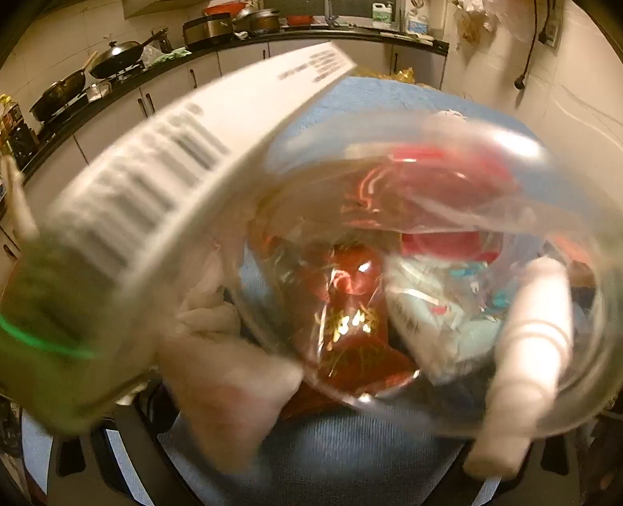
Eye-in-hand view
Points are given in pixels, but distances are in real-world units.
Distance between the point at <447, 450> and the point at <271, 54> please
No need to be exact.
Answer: Approx. 1.72 m
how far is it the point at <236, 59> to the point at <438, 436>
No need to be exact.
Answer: Approx. 1.79 m
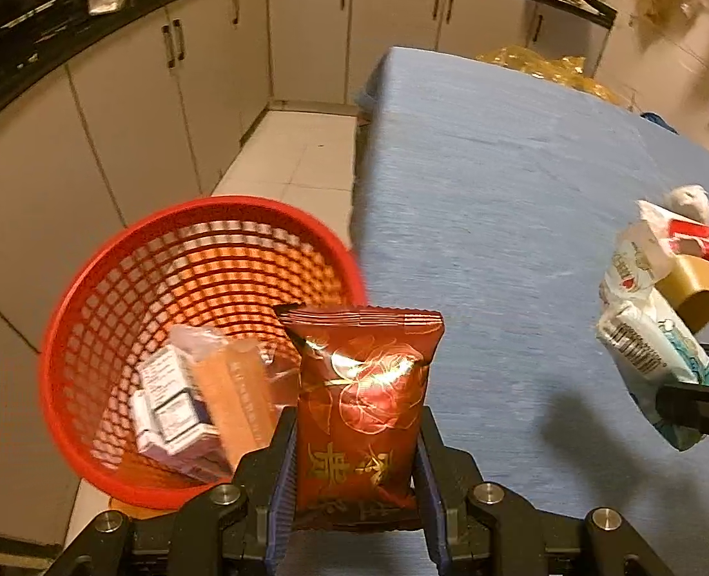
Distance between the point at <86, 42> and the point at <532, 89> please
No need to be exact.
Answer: Approx. 0.80 m
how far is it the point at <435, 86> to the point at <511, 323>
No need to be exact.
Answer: Approx. 0.34 m
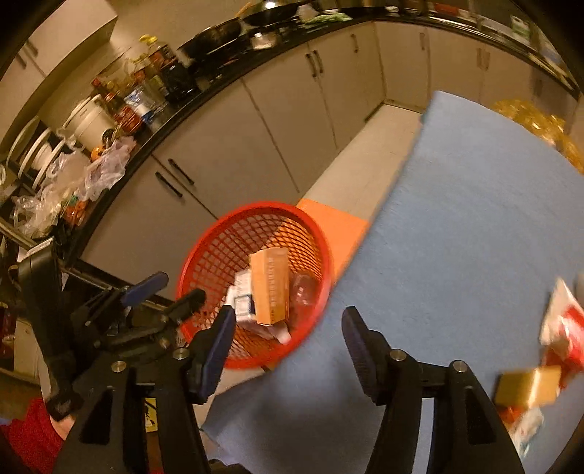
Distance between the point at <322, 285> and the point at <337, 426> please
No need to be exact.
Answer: Approx. 0.14 m
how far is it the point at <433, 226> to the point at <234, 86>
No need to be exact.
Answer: Approx. 0.72 m
